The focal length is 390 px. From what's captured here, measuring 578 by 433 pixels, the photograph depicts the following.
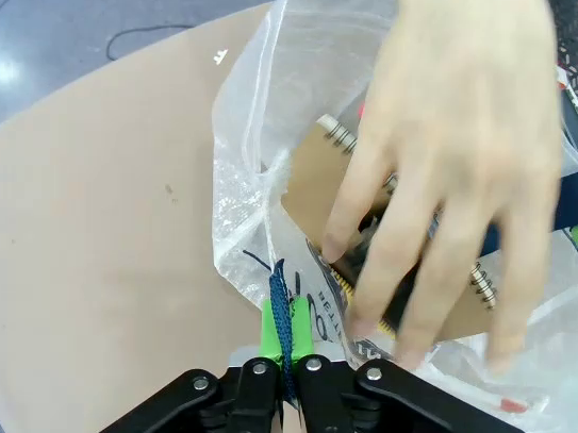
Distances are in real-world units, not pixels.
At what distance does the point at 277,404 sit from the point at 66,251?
346mm

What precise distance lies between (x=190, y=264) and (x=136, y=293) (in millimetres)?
62

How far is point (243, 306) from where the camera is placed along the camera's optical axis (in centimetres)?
36.4

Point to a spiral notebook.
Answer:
(320, 190)

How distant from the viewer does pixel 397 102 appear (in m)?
0.150

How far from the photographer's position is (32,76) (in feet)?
4.231

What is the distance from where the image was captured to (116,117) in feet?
1.241

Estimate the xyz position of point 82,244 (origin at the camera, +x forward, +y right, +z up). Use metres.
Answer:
(0.356, -0.212, -0.028)

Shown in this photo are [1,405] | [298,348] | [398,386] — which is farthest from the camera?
[1,405]

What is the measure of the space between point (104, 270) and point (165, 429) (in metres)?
0.312

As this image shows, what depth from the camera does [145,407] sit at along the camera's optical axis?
87 mm

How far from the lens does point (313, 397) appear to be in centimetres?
9.2

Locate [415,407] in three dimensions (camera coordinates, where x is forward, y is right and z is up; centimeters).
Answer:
(8.5, 3.2, -4.8)

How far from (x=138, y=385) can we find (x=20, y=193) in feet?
0.799

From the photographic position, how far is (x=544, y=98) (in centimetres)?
13.2

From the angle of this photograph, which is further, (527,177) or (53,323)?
(53,323)

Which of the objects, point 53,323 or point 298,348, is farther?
point 53,323

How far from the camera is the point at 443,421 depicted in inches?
3.10
